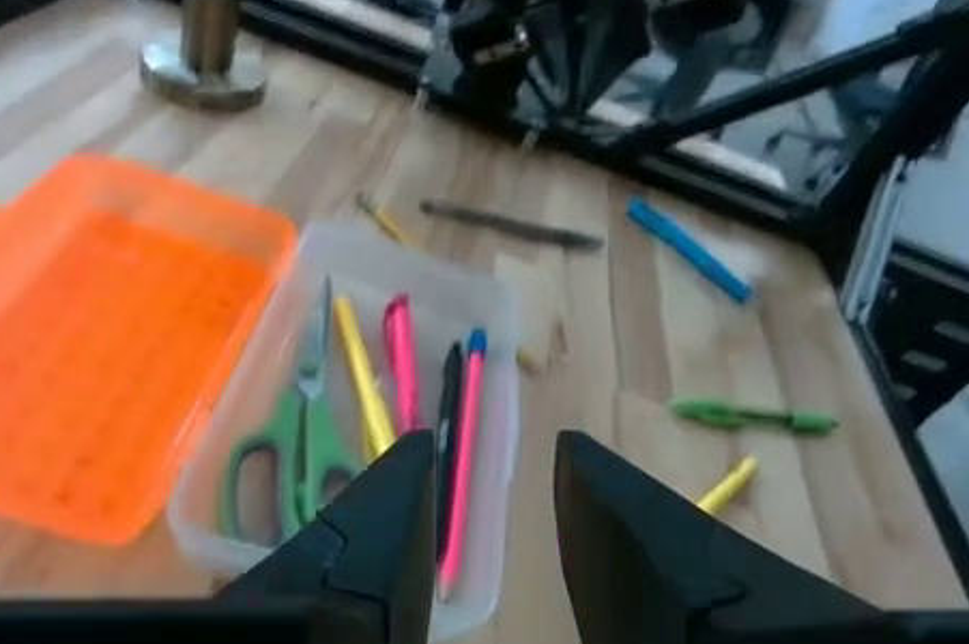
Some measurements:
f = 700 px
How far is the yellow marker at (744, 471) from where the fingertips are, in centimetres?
35.2 centimetres.
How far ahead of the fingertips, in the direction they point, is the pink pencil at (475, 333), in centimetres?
30.1 centimetres.
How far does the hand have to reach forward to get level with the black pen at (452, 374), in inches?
10.4 inches.
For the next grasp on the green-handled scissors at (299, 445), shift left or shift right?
Left.
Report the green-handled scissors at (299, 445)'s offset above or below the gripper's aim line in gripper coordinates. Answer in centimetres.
9.6 centimetres down.
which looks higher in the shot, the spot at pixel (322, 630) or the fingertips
The fingertips.
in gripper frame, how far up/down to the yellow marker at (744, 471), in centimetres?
15.5 centimetres down.
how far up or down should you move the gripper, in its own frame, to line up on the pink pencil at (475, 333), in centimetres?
8.0 centimetres down.
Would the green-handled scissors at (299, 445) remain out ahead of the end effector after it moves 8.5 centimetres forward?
Yes.
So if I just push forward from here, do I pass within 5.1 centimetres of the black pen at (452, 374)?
No.
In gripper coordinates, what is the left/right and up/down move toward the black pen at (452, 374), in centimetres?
0.5 centimetres left; 9.2 centimetres down.
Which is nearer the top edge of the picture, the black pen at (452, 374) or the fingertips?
The black pen at (452, 374).
